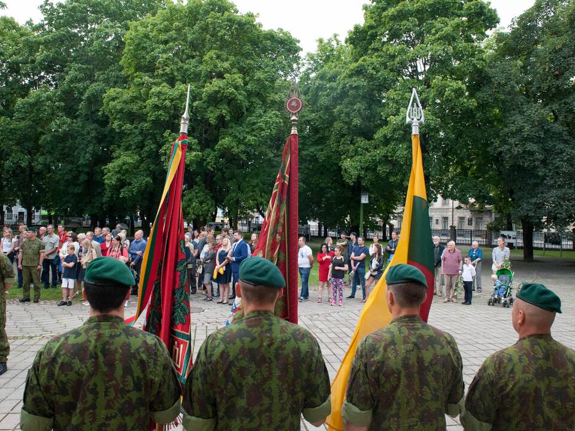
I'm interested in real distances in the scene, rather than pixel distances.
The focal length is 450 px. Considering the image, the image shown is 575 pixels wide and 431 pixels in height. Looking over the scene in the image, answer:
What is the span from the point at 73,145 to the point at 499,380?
1203 inches

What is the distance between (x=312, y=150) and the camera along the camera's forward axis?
1135 inches

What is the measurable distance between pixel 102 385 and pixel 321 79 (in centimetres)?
2740

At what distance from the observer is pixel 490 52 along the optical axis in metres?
28.1

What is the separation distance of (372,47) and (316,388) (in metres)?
25.5

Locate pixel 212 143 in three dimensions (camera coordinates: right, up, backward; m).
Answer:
(-4.50, 4.32, -27.02)

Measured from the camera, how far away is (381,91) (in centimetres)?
2556

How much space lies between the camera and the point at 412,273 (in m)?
2.89

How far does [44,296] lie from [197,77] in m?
16.0

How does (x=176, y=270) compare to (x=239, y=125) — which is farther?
(x=239, y=125)

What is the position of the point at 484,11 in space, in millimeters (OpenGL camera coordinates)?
(10542, 10930, -24422)

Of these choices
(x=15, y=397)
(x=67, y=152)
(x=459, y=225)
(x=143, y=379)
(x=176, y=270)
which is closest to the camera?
(x=143, y=379)

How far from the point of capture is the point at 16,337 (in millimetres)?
8248

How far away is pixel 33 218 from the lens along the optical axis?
194ft

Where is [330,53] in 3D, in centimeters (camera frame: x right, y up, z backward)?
(292, 1090, -3050)

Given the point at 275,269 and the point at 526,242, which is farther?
the point at 526,242

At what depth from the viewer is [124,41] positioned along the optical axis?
26.9 meters

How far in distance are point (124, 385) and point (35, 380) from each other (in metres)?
0.50

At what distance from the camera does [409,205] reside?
466 cm

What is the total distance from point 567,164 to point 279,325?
997 inches

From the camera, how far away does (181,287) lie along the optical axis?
13.9 feet

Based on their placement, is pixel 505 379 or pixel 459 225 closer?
pixel 505 379

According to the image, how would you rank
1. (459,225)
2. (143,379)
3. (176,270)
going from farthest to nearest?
(459,225), (176,270), (143,379)
